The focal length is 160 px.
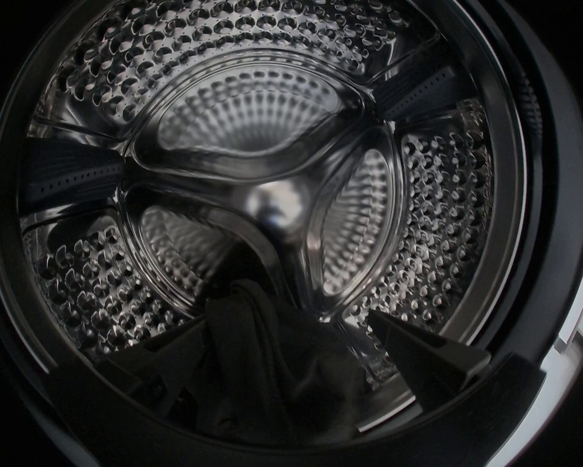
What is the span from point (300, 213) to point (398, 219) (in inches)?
8.39

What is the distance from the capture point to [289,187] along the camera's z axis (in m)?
0.19

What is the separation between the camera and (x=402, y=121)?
0.20 meters

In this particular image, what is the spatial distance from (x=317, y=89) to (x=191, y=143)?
0.697ft

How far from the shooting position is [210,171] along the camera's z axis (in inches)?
6.92

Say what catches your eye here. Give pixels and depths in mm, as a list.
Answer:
- drum (256, 121): 191 mm

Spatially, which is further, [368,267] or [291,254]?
[368,267]

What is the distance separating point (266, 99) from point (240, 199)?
0.533ft

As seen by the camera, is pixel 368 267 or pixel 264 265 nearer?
pixel 264 265

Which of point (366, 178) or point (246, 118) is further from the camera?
point (366, 178)

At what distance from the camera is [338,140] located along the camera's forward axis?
20.4 centimetres

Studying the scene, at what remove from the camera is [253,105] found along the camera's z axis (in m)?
0.19

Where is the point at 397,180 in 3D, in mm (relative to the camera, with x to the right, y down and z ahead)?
(204, -101, 261)

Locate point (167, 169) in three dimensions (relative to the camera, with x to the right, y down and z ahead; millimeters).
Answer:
(-169, -87, 172)

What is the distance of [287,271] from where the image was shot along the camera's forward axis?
0.761 feet

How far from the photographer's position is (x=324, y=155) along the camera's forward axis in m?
0.20

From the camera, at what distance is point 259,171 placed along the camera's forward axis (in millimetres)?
181

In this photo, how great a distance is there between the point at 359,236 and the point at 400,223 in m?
0.09
